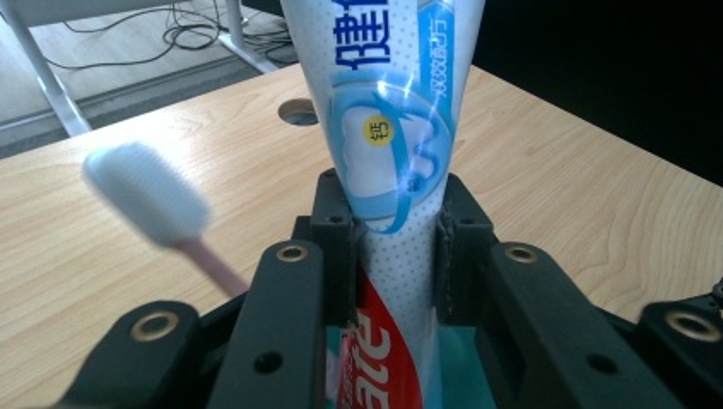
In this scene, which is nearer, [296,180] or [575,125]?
[296,180]

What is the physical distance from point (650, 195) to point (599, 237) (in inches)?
3.72

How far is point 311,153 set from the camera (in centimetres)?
33.3

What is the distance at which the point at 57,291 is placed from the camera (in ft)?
0.73

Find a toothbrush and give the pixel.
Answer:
(163,204)

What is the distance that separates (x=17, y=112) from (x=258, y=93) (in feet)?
4.37

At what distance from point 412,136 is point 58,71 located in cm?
185.3

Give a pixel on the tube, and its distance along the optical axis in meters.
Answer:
(393,170), 0.079 meters

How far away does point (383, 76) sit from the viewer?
75 millimetres

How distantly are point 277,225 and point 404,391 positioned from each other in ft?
0.66

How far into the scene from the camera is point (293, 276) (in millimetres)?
68

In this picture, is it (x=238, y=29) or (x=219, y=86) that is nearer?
(x=219, y=86)

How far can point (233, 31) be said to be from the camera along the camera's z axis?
163.7cm

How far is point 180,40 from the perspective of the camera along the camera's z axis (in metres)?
1.68

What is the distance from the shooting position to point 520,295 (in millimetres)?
64

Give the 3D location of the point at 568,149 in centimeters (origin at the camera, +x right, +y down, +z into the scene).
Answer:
(21.2, -5.6, 37.8)

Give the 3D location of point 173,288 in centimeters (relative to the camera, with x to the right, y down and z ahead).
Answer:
(-11.7, 5.2, 23.1)

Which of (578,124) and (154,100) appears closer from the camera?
(578,124)

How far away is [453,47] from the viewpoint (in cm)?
7.6
